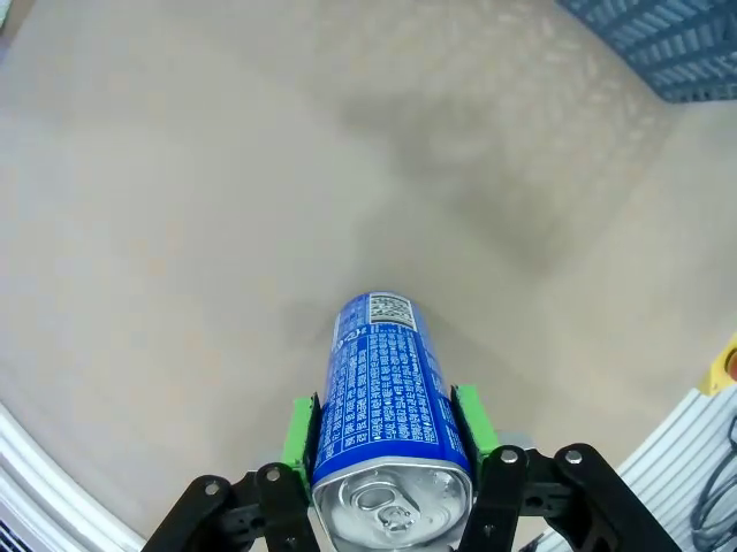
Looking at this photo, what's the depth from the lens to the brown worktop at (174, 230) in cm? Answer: 23.2 centimetres
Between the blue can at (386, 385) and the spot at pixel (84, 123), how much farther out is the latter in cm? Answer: 7.6 centimetres
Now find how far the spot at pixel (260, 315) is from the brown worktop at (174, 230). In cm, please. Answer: 7.6 centimetres
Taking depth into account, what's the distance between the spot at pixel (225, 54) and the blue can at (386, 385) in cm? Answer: 20.6 centimetres
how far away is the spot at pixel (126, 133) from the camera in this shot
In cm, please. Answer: 21.6 centimetres
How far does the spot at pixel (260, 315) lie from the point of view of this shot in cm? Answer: 24.3 centimetres
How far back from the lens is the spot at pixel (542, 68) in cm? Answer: 20.1 centimetres
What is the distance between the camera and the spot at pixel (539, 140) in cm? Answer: 21.2 centimetres
